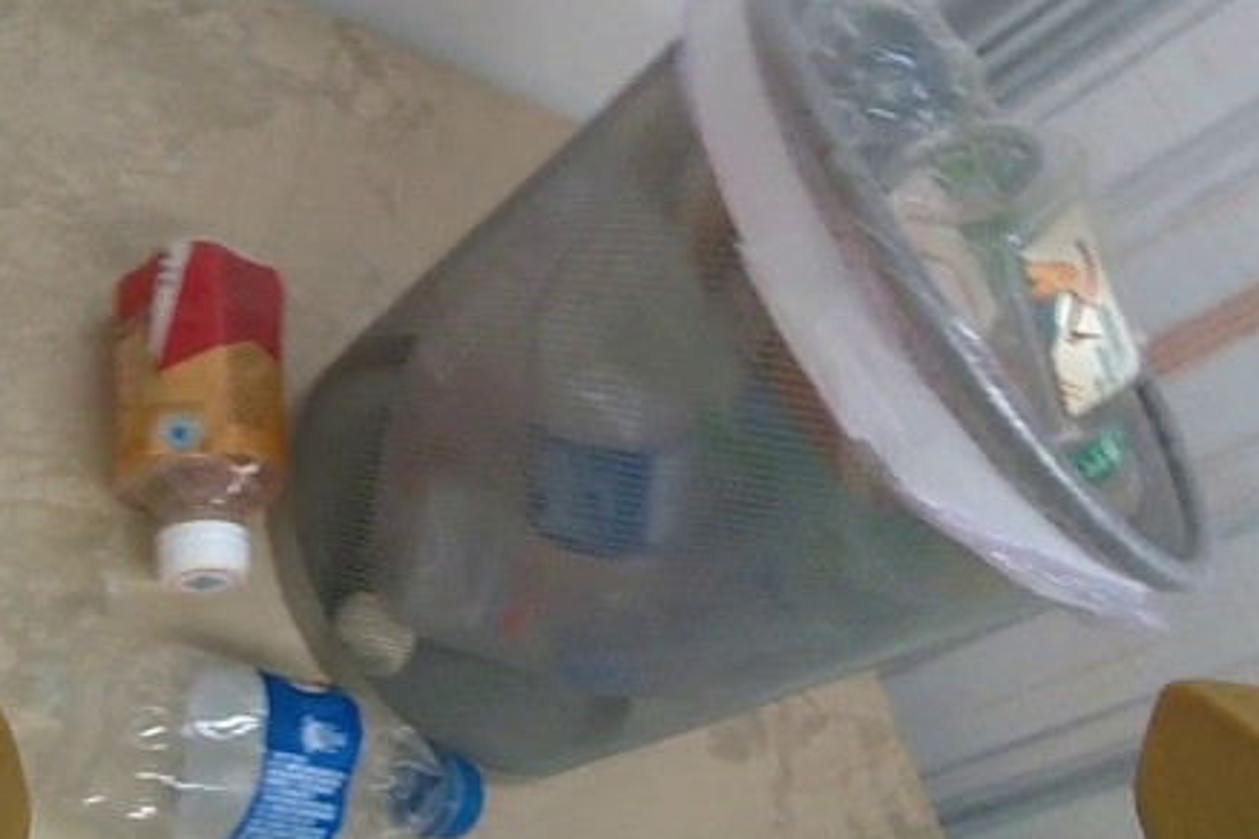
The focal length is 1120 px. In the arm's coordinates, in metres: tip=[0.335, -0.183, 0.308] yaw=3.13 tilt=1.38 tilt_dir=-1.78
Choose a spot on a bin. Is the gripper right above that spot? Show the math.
Bin: pixel (613, 510)
Spot straight below the gripper: below the image
Offset right in the image ≈ 0.141 m
Offset up in the image ≈ 0.176 m
Image right, in the arm's axes = (cos(yaw), sin(yaw)) = (cos(3.13), sin(3.13)) = (-1.000, 0.012)
Image up, in the arm's axes = (-sin(yaw), cos(yaw)) = (-0.012, -1.000)
Move = offset right * image right + offset up * image up = 0.141 * (-1.000, 0.012) + 0.176 * (-0.012, -1.000) = (-0.143, -0.174) m
Target = tip + move = (0.335, -0.183) + (-0.143, -0.174) = (0.192, -0.357) m
Length of the move = sqrt((-0.143)^2 + (-0.174)^2) = 0.225 m
Lined up (within 0.02 m)? 0.225 >= 0.02, so no
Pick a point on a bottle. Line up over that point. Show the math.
Bottle: pixel (205, 757)
Spot straight below the gripper: below the image
Offset right in the image ≈ 0.089 m
Offset up in the image ≈ 0.120 m
Image right, in the arm's axes = (cos(yaw), sin(yaw)) = (cos(3.13), sin(3.13)) = (-1.000, 0.012)
Image up, in the arm's axes = (-sin(yaw), cos(yaw)) = (-0.012, -1.000)
Move = offset right * image right + offset up * image up = 0.089 * (-1.000, 0.012) + 0.120 * (-0.012, -1.000) = (-0.090, -0.119) m
Target = tip + move = (0.335, -0.183) + (-0.090, -0.119) = (0.245, -0.302) m
Length of the move = sqrt((-0.090)^2 + (-0.119)^2) = 0.149 m
Lined up to begin with (within 0.02 m)? 0.149 >= 0.02, so no
